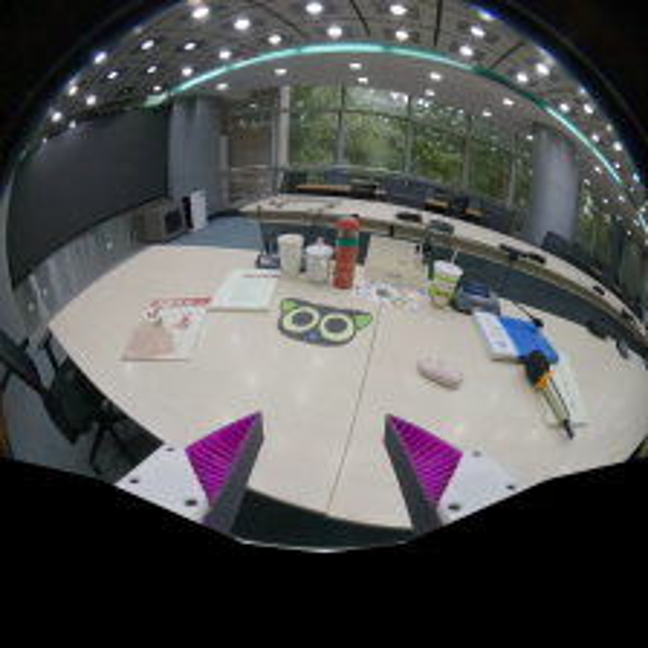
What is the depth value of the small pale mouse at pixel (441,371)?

0.484 meters

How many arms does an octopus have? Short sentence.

An octopus has eight arms.

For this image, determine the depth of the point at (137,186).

2.802 meters

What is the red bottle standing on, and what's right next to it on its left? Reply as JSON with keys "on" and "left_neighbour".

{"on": "pale table", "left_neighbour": "white lidded cup"}

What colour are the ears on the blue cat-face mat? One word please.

Green

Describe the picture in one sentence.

A two-fingered gripper with purple ribbed pads points at a pale conference table holding cups, a bottle, booklets and a cat-face shape, in a large room with windows onto trees.

